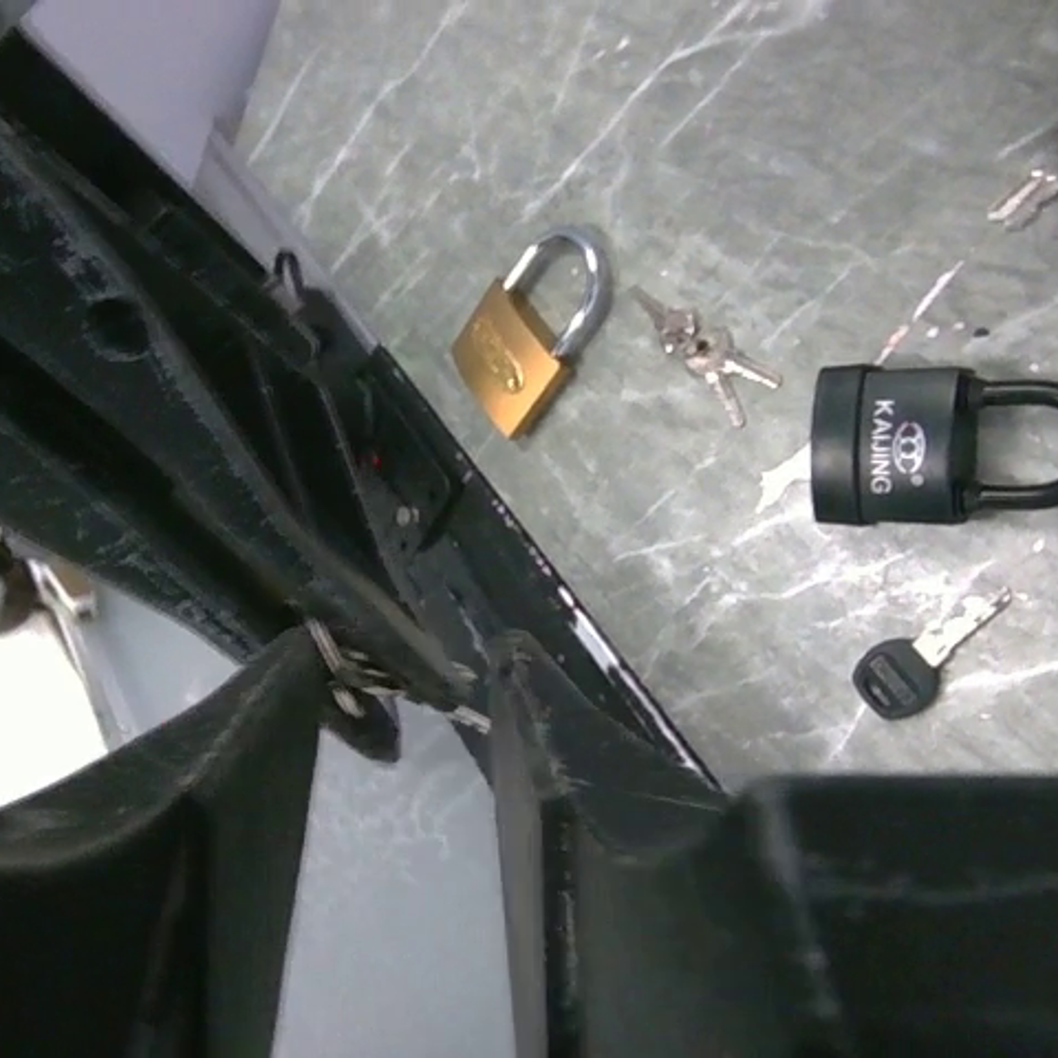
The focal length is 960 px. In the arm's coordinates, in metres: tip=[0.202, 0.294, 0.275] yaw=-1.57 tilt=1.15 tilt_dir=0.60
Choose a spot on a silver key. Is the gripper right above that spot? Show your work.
Silver key: pixel (979, 607)
Going straight down, the gripper lands at: (1056, 571)
Error right in the image: about -0.024 m
Error up in the image: about -0.014 m
Image right, in the arm's axes = (cos(yaw), sin(yaw)) = (cos(-1.57), sin(-1.57)) = (0.001, -1.000)
Image up, in the arm's axes = (-sin(yaw), cos(yaw)) = (1.000, 0.001)
Move = error right * image right + error up * image up = -0.024 * (0.001, -1.000) + (-0.014) * (1.000, 0.001) = (-0.014, 0.024) m
Goal = tip + move = (0.202, 0.294) + (-0.014, 0.024) = (0.188, 0.318) m
Length of the move = sqrt((-0.014)^2 + 0.024^2) = 0.028 m
Lined up (within 0.02 m)? 0.028 >= 0.02, so no
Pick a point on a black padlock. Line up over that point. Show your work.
Black padlock: pixel (895, 417)
Going straight down, the gripper lands at: (1056, 571)
Error right in the image: about -0.039 m
Error up in the image: about 0.051 m
Image right, in the arm's axes = (cos(yaw), sin(yaw)) = (cos(-1.57), sin(-1.57)) = (0.001, -1.000)
Image up, in the arm's axes = (-sin(yaw), cos(yaw)) = (1.000, 0.001)
Move = error right * image right + error up * image up = -0.039 * (0.001, -1.000) + 0.051 * (1.000, 0.001) = (0.051, 0.039) m
Goal = tip + move = (0.202, 0.294) + (0.051, 0.039) = (0.253, 0.333) m
Length of the move = sqrt(0.051^2 + 0.039^2) = 0.064 m
Already lined up (within 0.02 m)? 0.064 >= 0.02, so no
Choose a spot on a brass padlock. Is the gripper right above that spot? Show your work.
Brass padlock: pixel (512, 353)
Going straight down, the gripper lands at: (1056, 571)
Error right in the image: about -0.237 m
Error up in the image: about 0.097 m
Image right, in the arm's axes = (cos(yaw), sin(yaw)) = (cos(-1.57), sin(-1.57)) = (0.001, -1.000)
Image up, in the arm's axes = (-sin(yaw), cos(yaw)) = (1.000, 0.001)
Move = error right * image right + error up * image up = -0.237 * (0.001, -1.000) + 0.097 * (1.000, 0.001) = (0.097, 0.237) m
Goal = tip + move = (0.202, 0.294) + (0.097, 0.237) = (0.299, 0.531) m
Length of the move = sqrt(0.097^2 + 0.237^2) = 0.256 m
Lined up (within 0.02 m)? 0.256 >= 0.02, so no
